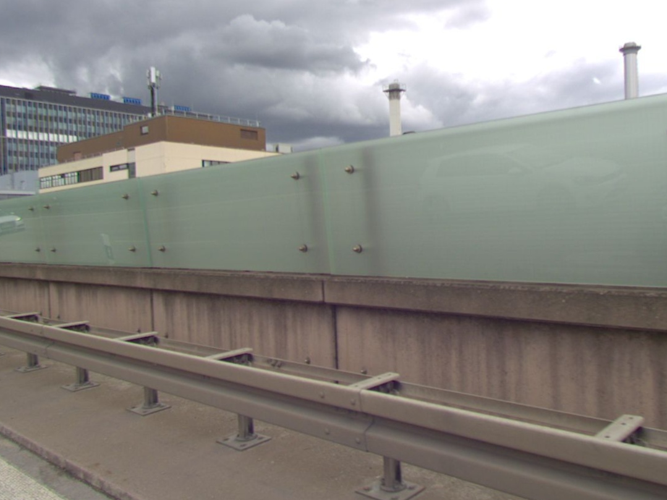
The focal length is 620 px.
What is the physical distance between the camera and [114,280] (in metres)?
7.52

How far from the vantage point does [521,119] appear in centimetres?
367

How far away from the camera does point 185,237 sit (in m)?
6.66

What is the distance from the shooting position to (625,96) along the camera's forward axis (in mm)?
3240

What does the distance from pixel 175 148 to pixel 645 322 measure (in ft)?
256

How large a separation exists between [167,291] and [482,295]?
13.3ft

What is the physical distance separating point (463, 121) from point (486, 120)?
15 cm

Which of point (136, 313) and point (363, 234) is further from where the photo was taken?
point (136, 313)

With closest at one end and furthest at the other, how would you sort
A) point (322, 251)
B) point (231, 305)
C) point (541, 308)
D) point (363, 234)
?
point (541, 308) → point (363, 234) → point (322, 251) → point (231, 305)

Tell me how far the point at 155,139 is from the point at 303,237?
79.5 metres

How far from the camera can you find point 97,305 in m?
8.15

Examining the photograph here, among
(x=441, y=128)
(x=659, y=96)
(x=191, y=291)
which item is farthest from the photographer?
(x=191, y=291)

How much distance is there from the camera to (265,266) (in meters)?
5.72

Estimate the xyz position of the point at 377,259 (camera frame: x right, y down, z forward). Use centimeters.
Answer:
(35, 8, 478)

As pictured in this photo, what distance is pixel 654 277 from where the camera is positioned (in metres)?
3.28

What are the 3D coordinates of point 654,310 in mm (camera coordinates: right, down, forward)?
(1681, 309, 3116)

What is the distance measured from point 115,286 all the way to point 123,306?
0.92 ft

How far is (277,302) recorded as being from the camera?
5.54 metres

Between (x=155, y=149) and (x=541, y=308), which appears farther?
(x=155, y=149)

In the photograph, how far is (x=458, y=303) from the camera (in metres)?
3.96

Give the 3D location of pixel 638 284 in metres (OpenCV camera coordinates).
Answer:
(1.67, 0.18, 3.28)

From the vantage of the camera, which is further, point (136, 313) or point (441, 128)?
point (136, 313)

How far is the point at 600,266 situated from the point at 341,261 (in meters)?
2.11
